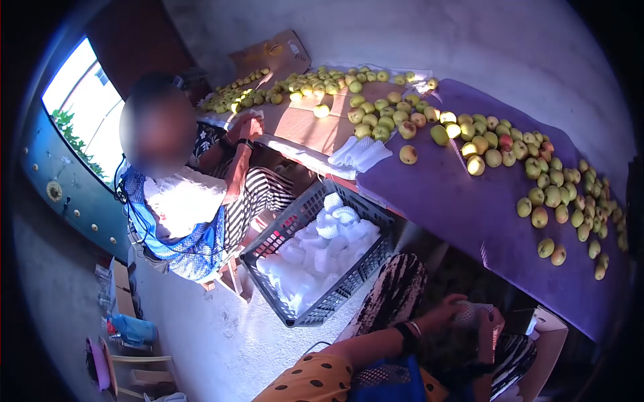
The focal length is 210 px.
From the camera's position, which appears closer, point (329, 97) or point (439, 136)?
point (439, 136)

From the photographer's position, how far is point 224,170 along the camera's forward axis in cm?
83.1

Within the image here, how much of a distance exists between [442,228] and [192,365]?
139.2 cm

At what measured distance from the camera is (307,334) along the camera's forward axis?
77.8 cm

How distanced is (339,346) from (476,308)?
33.6 cm

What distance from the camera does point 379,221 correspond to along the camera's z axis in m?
0.74

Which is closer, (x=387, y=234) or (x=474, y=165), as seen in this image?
(x=474, y=165)

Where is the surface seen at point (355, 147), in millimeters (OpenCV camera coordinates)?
(84, -186, 615)

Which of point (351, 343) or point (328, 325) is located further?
point (328, 325)

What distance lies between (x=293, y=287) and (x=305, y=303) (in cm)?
8.0

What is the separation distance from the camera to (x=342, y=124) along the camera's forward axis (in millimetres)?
752

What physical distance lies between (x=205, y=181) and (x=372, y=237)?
0.60m

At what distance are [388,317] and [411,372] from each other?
0.571 feet

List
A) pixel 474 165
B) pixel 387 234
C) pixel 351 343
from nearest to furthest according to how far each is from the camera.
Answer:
pixel 351 343
pixel 474 165
pixel 387 234

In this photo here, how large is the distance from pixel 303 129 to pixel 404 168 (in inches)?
18.05

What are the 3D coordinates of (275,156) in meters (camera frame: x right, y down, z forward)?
(-0.313, -0.303, 1.169)

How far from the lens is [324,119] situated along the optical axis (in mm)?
802

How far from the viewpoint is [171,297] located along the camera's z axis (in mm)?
1032

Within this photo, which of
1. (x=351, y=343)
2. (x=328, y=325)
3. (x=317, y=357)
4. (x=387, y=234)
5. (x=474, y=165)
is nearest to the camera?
(x=317, y=357)

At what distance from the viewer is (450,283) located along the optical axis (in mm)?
628

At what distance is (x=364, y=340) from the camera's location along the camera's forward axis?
1.040 ft

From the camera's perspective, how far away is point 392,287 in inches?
15.41

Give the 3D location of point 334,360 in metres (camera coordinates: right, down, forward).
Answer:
(0.009, 0.235, 0.253)
